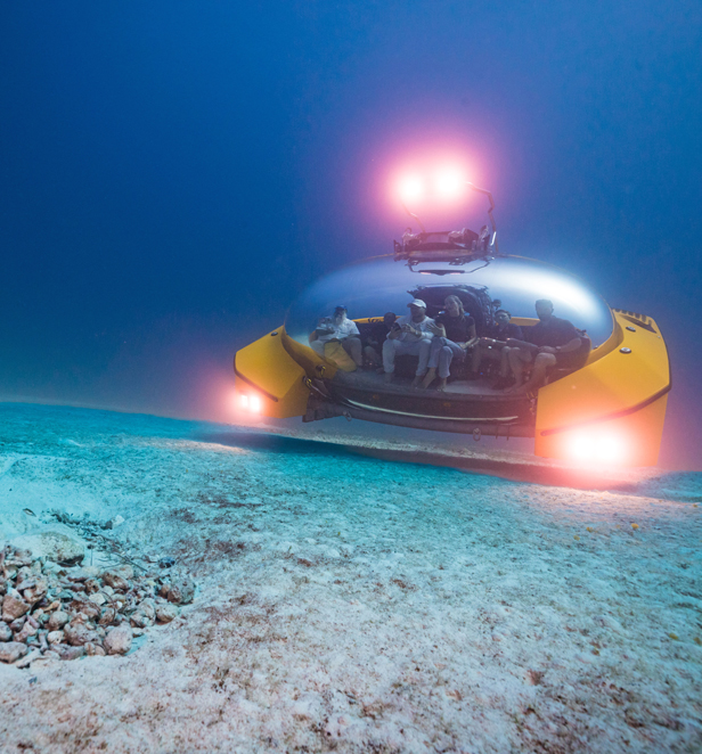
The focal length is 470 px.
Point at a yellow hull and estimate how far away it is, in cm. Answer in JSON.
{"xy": [563, 406], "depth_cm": 411.9}
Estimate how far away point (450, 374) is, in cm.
474.2
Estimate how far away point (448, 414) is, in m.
4.577
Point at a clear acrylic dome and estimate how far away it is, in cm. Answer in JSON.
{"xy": [451, 278], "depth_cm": 488.8}
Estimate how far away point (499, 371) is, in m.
4.610
